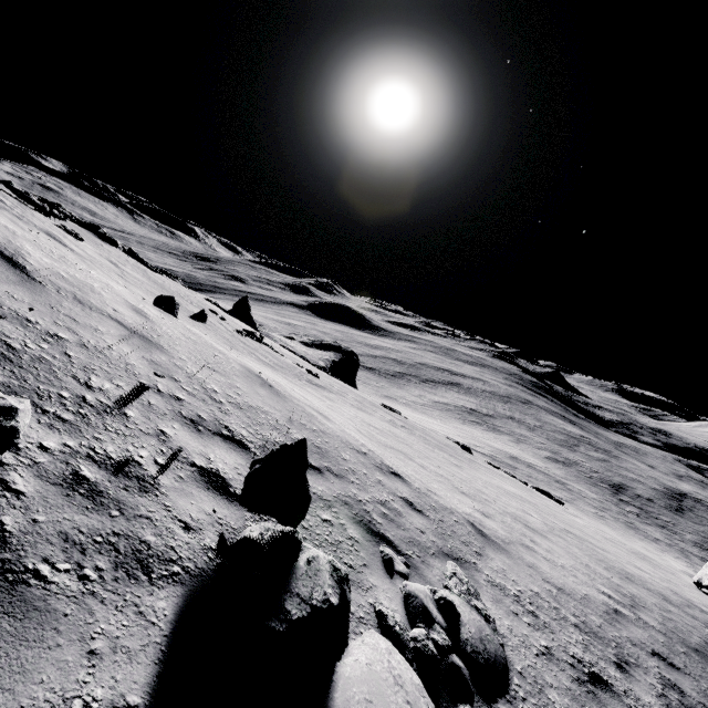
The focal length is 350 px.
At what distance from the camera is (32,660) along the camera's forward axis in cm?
157

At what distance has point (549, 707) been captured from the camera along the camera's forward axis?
383 cm

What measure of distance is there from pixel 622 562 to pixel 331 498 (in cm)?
1352

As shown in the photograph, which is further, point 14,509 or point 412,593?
point 412,593

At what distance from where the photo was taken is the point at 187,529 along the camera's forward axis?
2.80 meters

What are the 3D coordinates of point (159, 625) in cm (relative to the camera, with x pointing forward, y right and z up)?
(206, -113, -158)

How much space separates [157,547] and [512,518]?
11252 millimetres

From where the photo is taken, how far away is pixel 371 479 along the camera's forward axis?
6527mm

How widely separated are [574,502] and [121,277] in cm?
3464

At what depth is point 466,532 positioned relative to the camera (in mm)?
7262

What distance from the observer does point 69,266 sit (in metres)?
5.77

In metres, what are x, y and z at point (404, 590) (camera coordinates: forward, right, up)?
(4.00, 0.57, -2.67)

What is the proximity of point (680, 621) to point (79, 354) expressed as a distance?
49.6 ft

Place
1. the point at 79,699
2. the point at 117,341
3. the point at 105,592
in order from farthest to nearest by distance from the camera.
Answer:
1. the point at 117,341
2. the point at 105,592
3. the point at 79,699

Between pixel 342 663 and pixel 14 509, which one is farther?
pixel 342 663

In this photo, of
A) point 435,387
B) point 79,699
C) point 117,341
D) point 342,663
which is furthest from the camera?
point 435,387

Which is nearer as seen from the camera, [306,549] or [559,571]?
[306,549]

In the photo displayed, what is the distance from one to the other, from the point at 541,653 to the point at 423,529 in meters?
2.11

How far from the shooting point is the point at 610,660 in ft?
18.9

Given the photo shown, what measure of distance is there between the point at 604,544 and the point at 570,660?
467 inches

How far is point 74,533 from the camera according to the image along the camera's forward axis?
85.1 inches

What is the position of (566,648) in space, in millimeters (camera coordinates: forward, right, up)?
(5242, 3154, -4366)

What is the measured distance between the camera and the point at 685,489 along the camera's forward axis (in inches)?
2281
